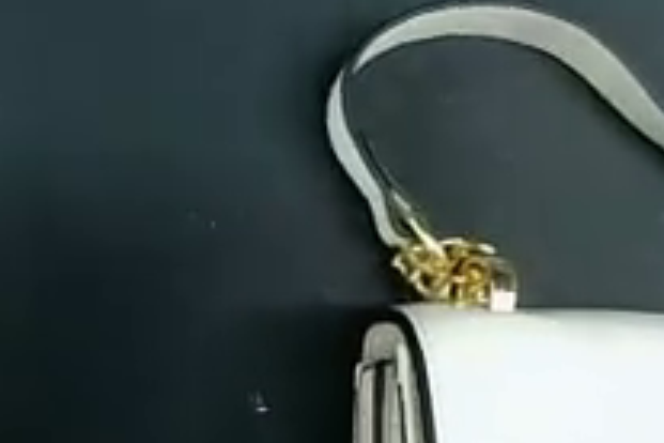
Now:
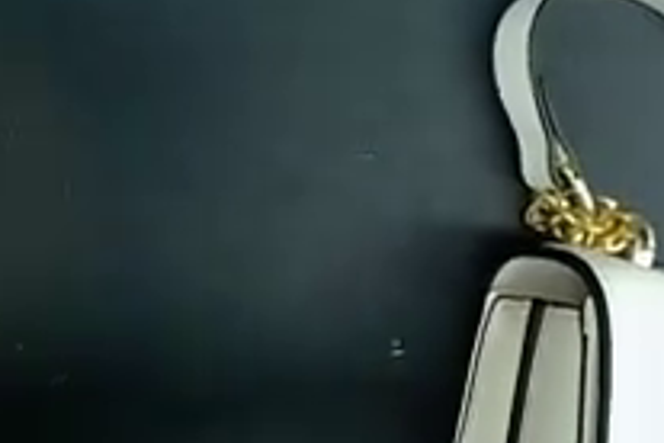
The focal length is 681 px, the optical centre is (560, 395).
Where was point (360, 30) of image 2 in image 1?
[183, 128]
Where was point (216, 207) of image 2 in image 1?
[68, 316]
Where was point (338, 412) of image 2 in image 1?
out of view
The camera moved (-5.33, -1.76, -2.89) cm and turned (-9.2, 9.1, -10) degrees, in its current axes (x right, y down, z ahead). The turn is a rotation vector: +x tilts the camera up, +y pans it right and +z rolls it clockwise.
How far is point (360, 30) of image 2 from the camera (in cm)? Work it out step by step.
Match in image 1: (183, 128)
Lens distortion: too large to triangulate
Depth by eye ≈ 14.4 cm
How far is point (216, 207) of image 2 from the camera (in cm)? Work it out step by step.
Match in image 1: (68, 316)
Lens distortion: too large to triangulate
Depth by eye ≈ 13.4 cm
